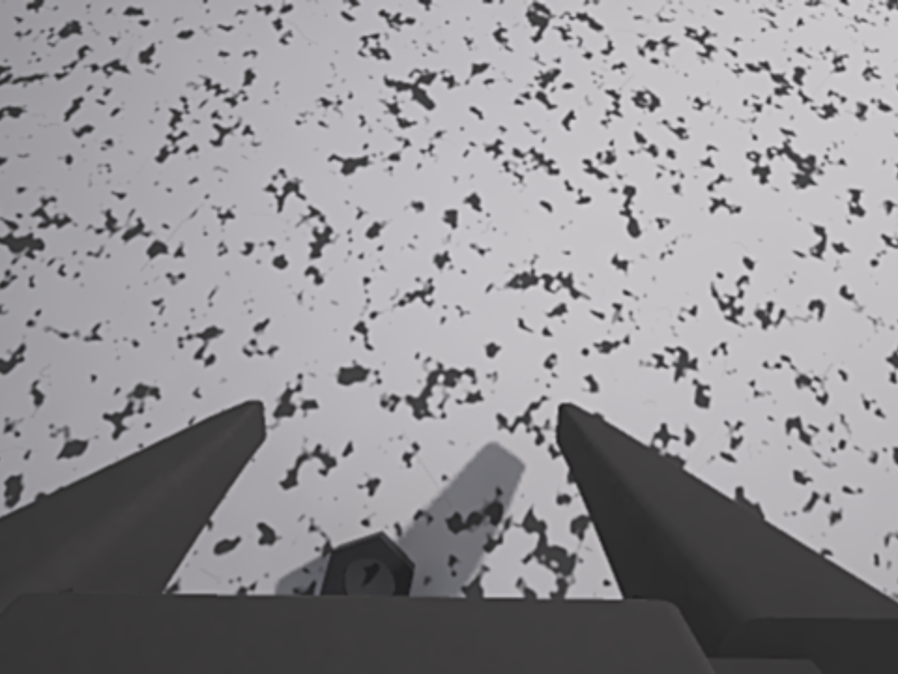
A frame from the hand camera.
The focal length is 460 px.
As shown by the wrist cam, the gripper reaches the nut at (369, 549) in aim by moving down.
By my estimate, the nut at (369, 549) is 5.4 inches from the camera.
Judging by the wrist camera, the tool tip reaches alignment with point (859, 154) by moving up.
Getting the fingertips onto point (60, 176) requires moving 5.6 inches to the left, 3.1 inches up and 2.2 inches forward.
To be in line with the nut at (369, 549), the fingertips should slide 0.4 inches to the left.
Straight-line range from the fingertips to point (592, 403): 2.6 inches.
To line the gripper up with point (859, 154), it needs to move 7.7 inches to the right.
